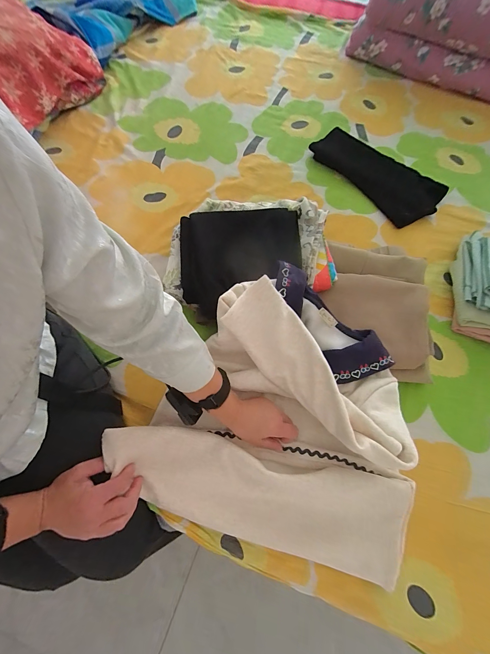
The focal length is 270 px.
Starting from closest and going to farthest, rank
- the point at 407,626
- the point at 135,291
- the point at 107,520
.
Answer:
1. the point at 135,291
2. the point at 107,520
3. the point at 407,626

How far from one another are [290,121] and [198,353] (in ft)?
2.97

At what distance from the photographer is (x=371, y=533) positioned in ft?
1.40

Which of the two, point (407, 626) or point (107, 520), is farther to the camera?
point (407, 626)

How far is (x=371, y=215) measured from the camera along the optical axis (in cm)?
71.7

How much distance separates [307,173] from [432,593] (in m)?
0.95

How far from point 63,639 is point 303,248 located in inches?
52.76

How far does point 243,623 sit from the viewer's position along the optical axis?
831 mm

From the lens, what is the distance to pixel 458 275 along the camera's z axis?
2.009 ft

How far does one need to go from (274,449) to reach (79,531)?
0.31 m

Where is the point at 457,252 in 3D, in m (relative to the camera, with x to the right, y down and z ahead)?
(0.513, -0.180, 0.653)

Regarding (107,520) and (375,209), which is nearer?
(107,520)

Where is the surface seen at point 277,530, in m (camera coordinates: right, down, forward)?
(0.053, 0.338, 0.448)

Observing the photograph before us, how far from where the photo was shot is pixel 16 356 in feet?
0.76

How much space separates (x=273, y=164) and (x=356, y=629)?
1.47 metres

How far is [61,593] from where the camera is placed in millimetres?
864

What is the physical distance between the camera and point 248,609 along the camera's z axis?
0.84 meters

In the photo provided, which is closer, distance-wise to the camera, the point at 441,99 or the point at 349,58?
the point at 441,99

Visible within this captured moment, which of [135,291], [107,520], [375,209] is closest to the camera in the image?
[135,291]

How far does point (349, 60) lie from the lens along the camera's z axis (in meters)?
1.00

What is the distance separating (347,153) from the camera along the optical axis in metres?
0.78

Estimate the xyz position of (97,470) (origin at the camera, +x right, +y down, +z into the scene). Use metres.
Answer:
(-0.219, 0.213, 0.401)

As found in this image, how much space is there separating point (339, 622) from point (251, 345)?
1.04 m
